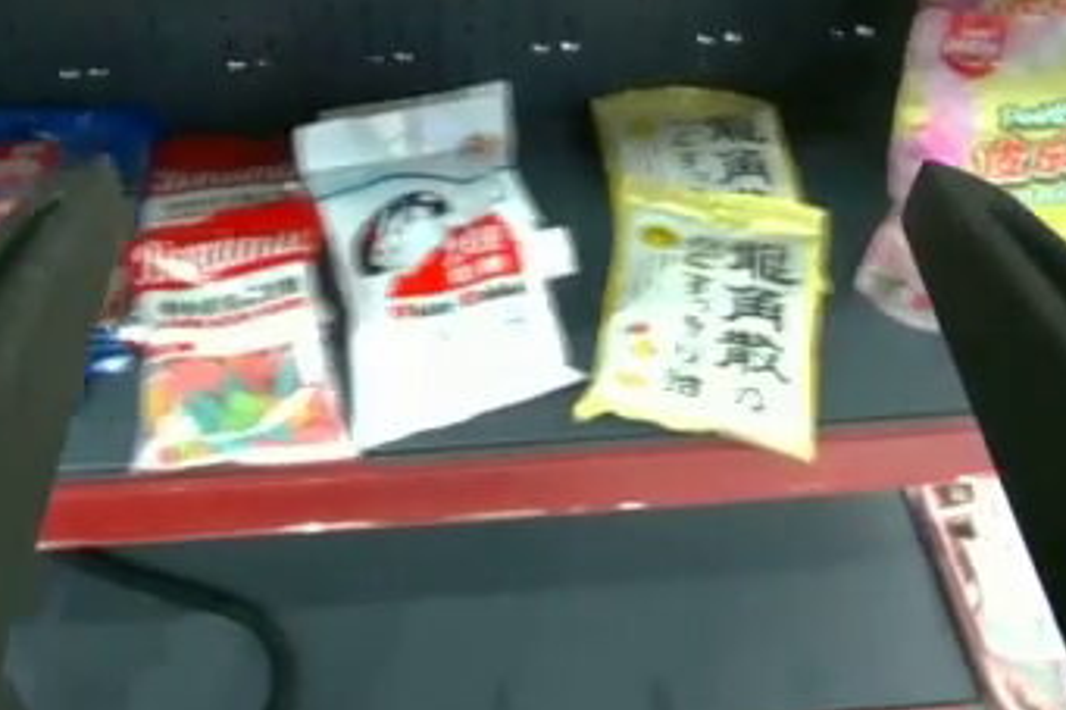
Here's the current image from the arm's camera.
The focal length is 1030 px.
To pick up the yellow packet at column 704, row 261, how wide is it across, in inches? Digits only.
5.1

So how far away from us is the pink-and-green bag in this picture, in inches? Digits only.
22.0

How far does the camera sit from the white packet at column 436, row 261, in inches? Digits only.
25.1

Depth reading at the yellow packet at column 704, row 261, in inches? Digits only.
26.0

